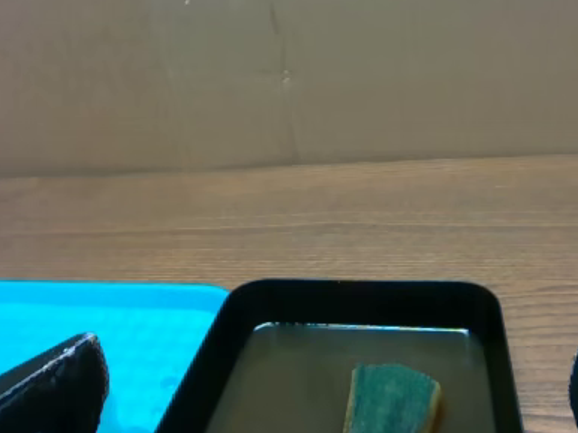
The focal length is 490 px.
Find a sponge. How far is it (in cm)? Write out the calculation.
Position in the image: (391, 402)
Edges: (349, 405), (434, 418)
Span in the image = √((434 - 349)² + (418 - 405)²) = 86 px
Physical span ≈ 4.7 cm
Depth = focal length × physical span / span in the image = 490 × 4.7 / 86 = 26.8 cm
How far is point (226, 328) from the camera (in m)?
0.336
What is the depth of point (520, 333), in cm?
34.2
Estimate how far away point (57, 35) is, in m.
0.615
